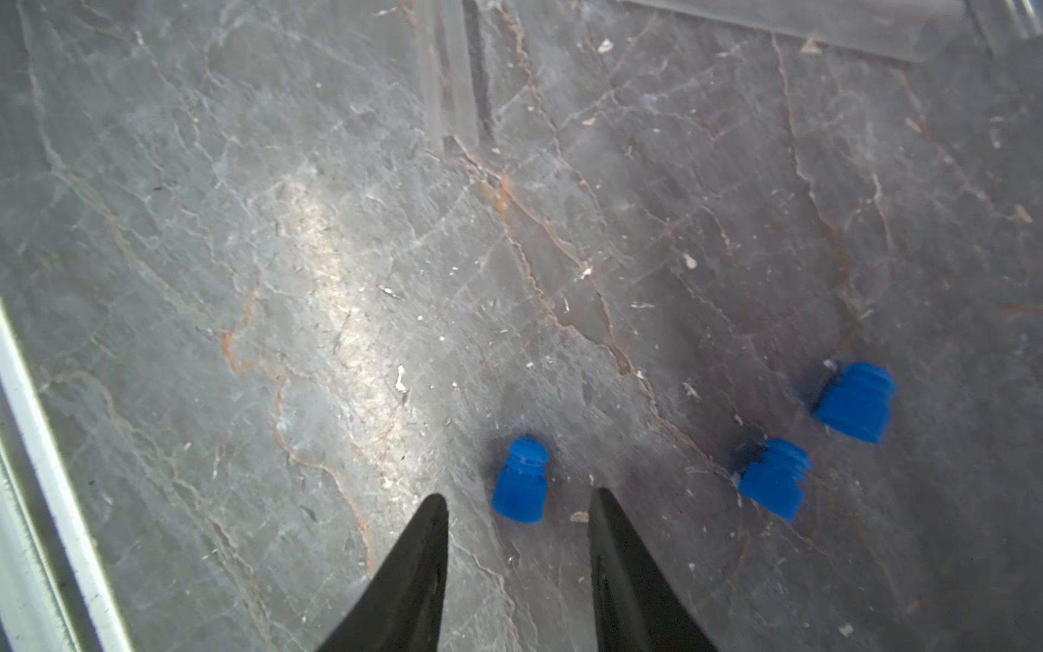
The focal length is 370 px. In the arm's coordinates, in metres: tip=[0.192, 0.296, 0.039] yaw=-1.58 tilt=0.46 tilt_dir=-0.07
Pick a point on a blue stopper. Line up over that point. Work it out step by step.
Blue stopper: at (519, 494)
Going straight down, the gripper lands at: (513, 485)
Error right in the image ≈ 0.001 m
Error up in the image ≈ -0.002 m
Image right, in the arm's axes = (cos(yaw), sin(yaw)) = (cos(-1.58), sin(-1.58)) = (-0.009, -1.000)
Image up, in the arm's axes = (-sin(yaw), cos(yaw)) = (1.000, -0.009)
Move = error right · image right + error up · image up = 0.001 · (-0.009, -1.000) + (-0.002) · (1.000, -0.009) = (-0.002, -0.001) m
Goal = tip + move = (0.192, 0.296) + (-0.002, -0.001) = (0.190, 0.295) m
Length of the move = √((-0.002)² + (-0.001)²) = 0.002 m
Lined up before the move (within 0.02 m)? 0.002 < 0.02, so yes
